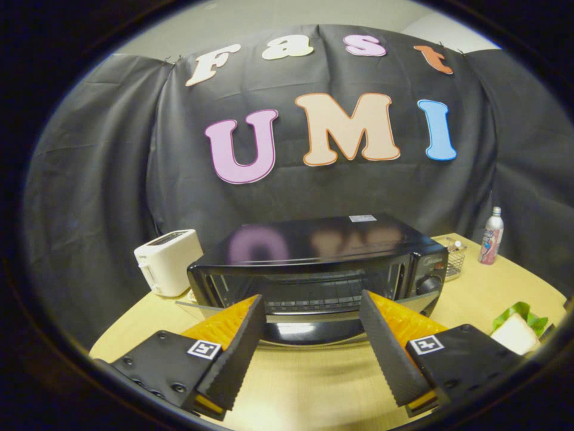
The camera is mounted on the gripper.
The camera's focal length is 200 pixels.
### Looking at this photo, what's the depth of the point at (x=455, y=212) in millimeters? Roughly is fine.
That's 610 mm.

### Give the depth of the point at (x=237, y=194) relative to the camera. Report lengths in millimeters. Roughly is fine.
728 mm, roughly.

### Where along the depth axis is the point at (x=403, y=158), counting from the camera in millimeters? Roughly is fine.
605 mm or so.

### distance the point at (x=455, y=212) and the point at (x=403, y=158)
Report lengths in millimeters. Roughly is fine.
369 mm

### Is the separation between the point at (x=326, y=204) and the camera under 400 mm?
No.

